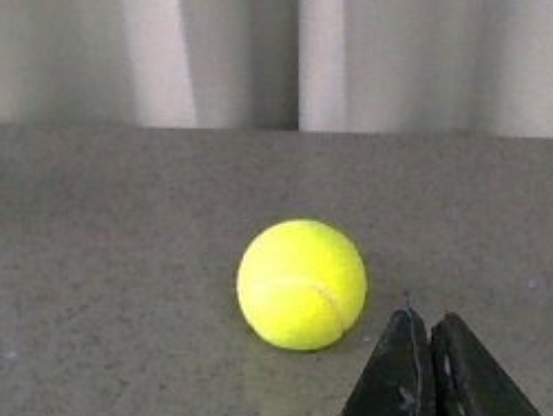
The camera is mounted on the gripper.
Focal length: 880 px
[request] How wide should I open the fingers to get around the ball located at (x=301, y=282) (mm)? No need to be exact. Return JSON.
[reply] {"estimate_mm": 65}
